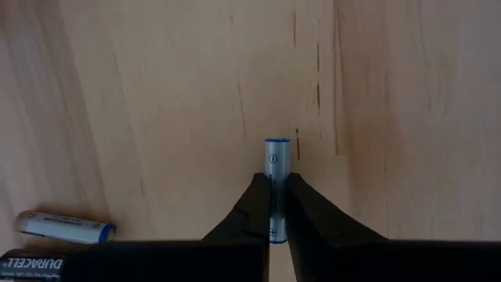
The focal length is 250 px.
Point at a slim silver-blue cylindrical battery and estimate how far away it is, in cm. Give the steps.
Location: (277, 145)
Opposite edges: (277, 138), (277, 243)
Size in the image = 243 - 138 = 105 px
True size ~ 4.2 cm
Depth = focal length * true size / size in the image = 250 * 4.2 / 105 = 10.0 cm
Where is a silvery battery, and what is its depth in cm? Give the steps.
Location: (37, 223)
Opposite edges: (16, 219), (113, 236)
Size in the image = sqrt((113 - 16)**2 + (236 - 219)**2) = 98 px
True size ~ 4.3 cm
Depth = focal length * true size / size in the image = 250 * 4.3 / 98 = 11.0 cm
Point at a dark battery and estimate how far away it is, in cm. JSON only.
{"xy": [27, 265], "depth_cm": 11.4}
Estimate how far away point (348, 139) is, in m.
0.107
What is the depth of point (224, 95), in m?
0.105
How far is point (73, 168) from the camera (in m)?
0.115
